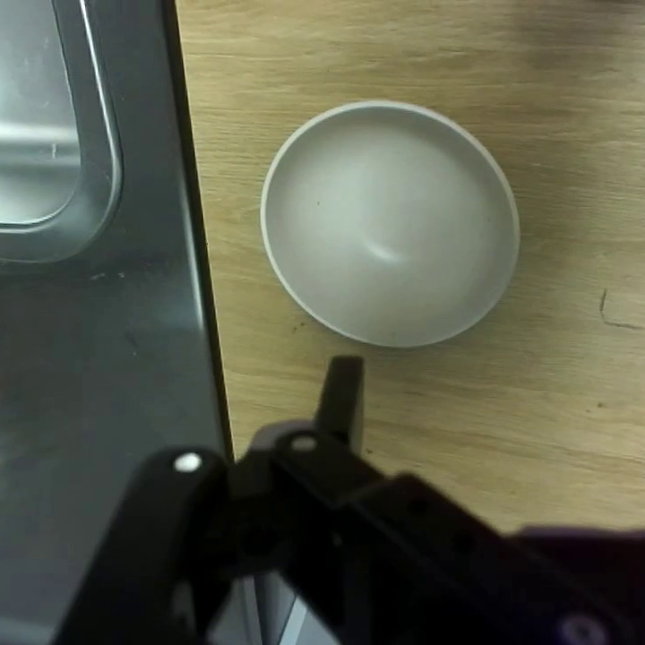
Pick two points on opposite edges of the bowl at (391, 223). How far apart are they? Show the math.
Physical size ≈ 14.2 cm
Edge pixels: (390, 101), (390, 347)
Size in the image = 347 - 101 = 246 px
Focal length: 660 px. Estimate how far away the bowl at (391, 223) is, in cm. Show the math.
Depth = focal length * physical size / size in the image = 660 * 14.2 / 246 = 38.1 cm
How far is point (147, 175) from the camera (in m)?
0.44
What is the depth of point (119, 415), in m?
0.56
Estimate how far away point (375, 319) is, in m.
0.41
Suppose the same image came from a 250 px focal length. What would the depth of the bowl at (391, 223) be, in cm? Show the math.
Depth = focal length * physical size / size in the image = 250 * 14.2 / 246 = 14.4 cm
